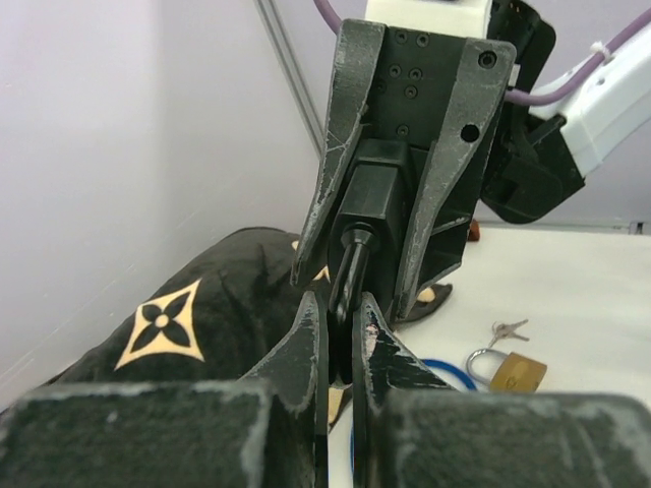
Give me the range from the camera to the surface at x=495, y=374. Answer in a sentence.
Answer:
I'd say 57.4 cm.
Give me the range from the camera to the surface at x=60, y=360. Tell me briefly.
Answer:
Somewhere near 66.0 cm.
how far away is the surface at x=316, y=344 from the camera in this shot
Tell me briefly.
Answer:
9.7 cm or so.
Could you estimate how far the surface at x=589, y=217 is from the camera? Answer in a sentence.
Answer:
That's 80.0 cm.
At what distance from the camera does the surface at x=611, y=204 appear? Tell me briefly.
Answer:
Roughly 77.4 cm from the viewpoint.
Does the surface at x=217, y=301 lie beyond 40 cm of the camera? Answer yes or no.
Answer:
Yes
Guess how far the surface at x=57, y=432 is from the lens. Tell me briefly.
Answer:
Around 3.4 cm.
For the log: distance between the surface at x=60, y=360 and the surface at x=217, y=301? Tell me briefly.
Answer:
Straight line: 26.1 cm.
